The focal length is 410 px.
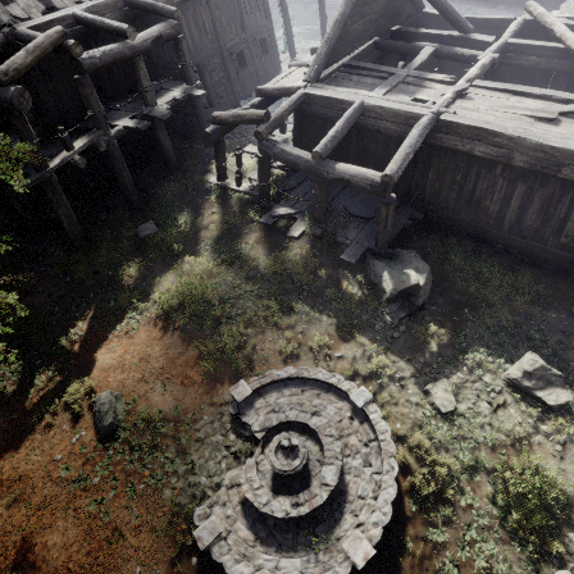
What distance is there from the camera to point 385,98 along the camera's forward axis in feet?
38.5

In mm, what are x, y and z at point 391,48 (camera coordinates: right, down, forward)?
(3997, -9151, 14760)

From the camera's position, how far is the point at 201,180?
51.2 ft

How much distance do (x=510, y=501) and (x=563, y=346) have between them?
4.07 metres

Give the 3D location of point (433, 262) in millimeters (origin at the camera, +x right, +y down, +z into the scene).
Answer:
(4323, -768, 11834)

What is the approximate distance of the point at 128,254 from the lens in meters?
13.5

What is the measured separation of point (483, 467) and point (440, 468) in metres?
0.89

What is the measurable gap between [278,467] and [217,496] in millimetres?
1477

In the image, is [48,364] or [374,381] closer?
[374,381]

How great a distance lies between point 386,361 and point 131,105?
42.0 ft

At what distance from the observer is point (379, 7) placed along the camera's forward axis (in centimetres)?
1456

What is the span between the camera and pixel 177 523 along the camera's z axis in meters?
8.50

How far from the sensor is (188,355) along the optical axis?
1094 cm

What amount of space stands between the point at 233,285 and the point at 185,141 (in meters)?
9.06

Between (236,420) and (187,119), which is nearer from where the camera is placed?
(236,420)

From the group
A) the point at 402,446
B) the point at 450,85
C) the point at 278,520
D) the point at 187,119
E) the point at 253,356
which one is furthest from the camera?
the point at 187,119

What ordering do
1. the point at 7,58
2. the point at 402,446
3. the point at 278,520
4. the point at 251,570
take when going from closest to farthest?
the point at 251,570 < the point at 278,520 < the point at 402,446 < the point at 7,58

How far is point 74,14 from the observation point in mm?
13598

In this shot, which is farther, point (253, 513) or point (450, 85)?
point (450, 85)

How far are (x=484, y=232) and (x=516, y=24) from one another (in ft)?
29.8

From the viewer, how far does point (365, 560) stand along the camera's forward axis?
7.21 meters

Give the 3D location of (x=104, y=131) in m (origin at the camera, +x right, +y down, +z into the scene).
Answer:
(-5.94, -5.13, 13.27)

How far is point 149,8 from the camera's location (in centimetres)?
1454
